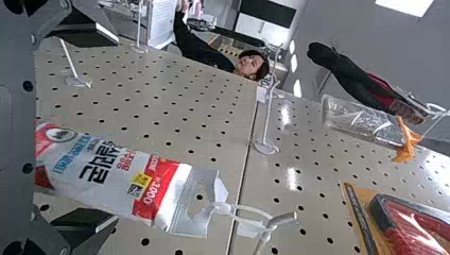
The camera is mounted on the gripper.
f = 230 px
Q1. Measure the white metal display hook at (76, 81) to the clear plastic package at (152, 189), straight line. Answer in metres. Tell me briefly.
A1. 0.292 meters

